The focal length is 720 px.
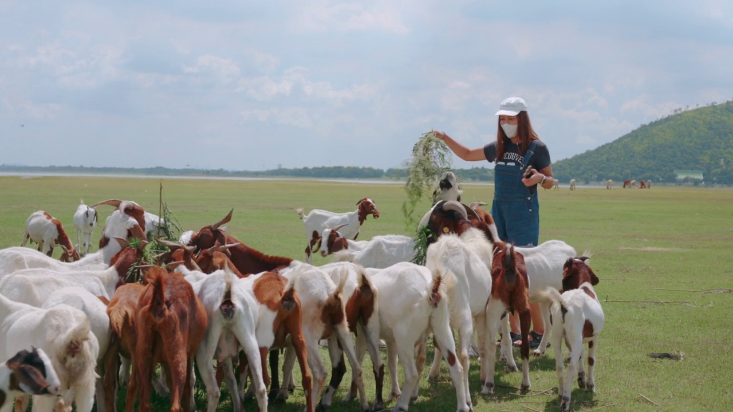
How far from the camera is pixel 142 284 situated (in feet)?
27.3

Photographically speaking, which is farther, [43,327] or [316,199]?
[316,199]

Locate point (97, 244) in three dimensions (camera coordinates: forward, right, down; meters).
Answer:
(22.28, -8.35, 1.18)

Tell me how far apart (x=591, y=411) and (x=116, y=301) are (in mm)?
5001

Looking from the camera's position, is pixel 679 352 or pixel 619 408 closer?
pixel 619 408

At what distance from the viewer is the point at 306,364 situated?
6.90 m

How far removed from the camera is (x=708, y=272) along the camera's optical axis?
59.5 ft

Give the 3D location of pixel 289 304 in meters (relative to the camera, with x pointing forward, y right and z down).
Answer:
(6.88, -0.74, 0.94)

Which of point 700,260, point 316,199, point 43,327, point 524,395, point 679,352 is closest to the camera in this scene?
point 43,327

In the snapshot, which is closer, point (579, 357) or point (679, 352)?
point (579, 357)

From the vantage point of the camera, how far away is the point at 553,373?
9.13m

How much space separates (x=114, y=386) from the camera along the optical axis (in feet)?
21.9

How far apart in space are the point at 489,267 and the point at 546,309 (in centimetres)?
185

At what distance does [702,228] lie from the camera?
106 ft

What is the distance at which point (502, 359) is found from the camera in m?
9.80

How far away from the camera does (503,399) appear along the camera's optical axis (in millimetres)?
8062

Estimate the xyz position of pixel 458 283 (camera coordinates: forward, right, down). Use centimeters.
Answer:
(802, 103, 86)

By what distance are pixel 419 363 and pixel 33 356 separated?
4.32m

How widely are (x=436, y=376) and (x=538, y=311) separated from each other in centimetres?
243

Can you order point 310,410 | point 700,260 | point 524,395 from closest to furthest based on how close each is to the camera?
point 310,410, point 524,395, point 700,260

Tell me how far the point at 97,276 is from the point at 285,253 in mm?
11953

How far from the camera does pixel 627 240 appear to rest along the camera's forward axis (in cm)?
2648

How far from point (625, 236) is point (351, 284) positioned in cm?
2254
